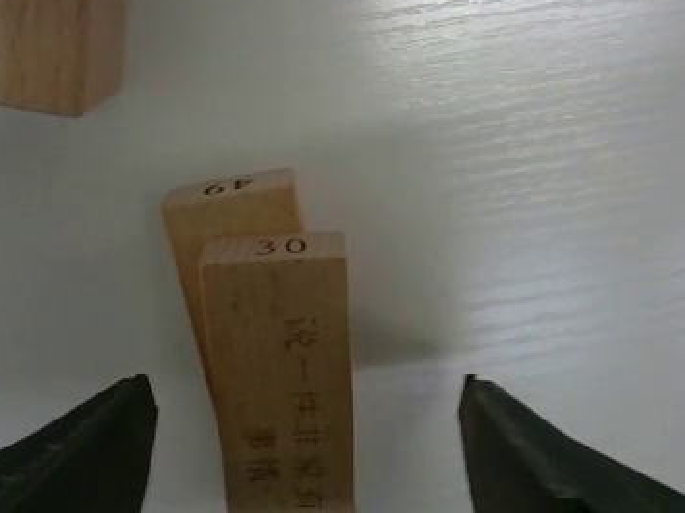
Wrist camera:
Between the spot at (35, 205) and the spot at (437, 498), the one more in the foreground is the spot at (437, 498).
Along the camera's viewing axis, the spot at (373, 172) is 149 millimetres out.
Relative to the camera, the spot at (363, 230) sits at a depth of 153 millimetres.
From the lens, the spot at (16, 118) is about 142 millimetres away.
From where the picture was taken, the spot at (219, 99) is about 143 millimetres away.
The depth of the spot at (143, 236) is 150 millimetres.
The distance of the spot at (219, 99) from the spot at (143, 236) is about 31 millimetres.
